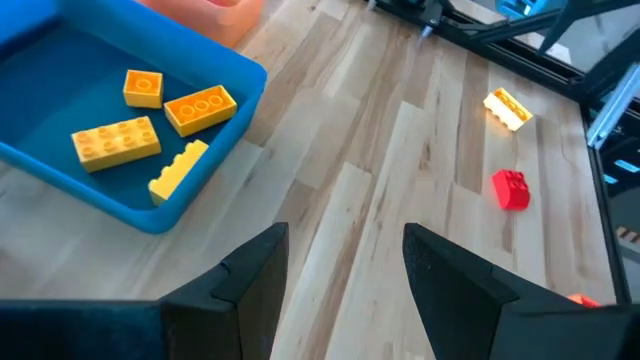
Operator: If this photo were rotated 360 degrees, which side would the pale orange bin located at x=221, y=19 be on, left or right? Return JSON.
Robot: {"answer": "left"}
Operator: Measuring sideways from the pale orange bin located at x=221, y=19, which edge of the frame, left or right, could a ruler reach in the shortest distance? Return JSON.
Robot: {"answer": "left"}
